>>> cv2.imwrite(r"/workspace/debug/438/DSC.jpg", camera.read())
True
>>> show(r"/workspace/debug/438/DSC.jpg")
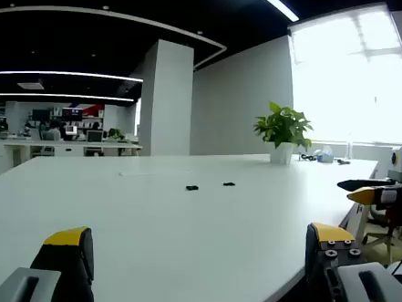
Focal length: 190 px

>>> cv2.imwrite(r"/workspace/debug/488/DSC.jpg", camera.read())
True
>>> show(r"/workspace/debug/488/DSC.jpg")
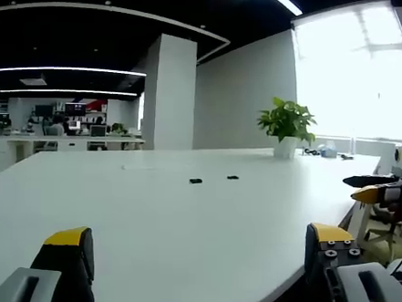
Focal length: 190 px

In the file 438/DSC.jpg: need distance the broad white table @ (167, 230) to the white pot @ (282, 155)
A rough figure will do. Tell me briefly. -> Just about 96 cm.
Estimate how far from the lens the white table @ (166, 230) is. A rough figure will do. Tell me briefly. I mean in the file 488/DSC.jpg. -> Close to 24 cm.
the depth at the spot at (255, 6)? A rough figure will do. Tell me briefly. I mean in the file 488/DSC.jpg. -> Somewhere near 200 cm.
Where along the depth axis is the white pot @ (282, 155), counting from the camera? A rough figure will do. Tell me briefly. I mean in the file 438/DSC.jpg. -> 107 cm, roughly.
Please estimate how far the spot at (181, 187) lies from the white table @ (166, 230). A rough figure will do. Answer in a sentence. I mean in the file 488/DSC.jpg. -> They're about 20 cm apart.
